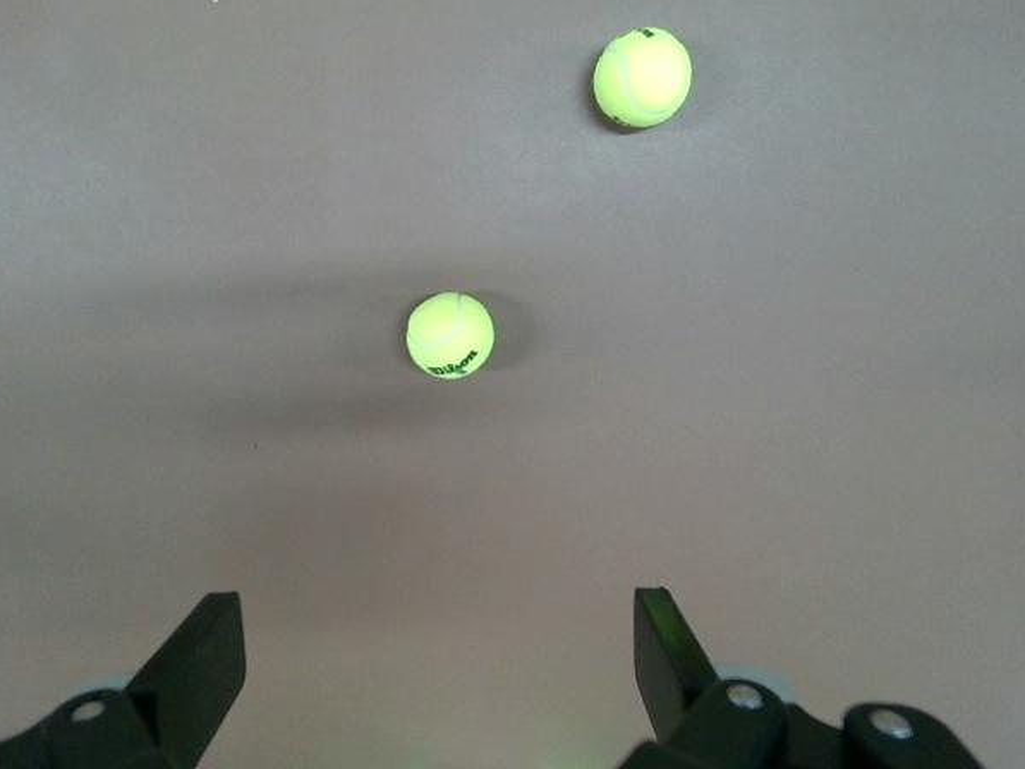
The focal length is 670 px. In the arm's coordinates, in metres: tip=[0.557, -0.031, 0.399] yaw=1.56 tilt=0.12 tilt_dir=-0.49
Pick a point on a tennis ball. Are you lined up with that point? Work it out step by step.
Tennis ball: at (644, 69)
Spot straight below the gripper: (491, 333)
Gap right in the image ≈ 0.107 m
Gap up in the image ≈ 0.186 m
Image right, in the arm's axes = (cos(yaw), sin(yaw)) = (cos(1.56), sin(1.56)) = (0.011, 1.000)
Image up, in the arm's axes = (-sin(yaw), cos(yaw)) = (-1.000, 0.011)
Move = gap right × image right + gap up × image up = 0.107 × (0.011, 1.000) + 0.186 × (-1.000, 0.011) = (-0.185, 0.109) m
Target = tip + move = (0.557, -0.031) + (-0.185, 0.109) = (0.372, 0.078) m
Length of the move = √((-0.185)² + 0.109²) = 0.215 m
Lined up (within 0.02 m)? 0.215 ≥ 0.02, so no
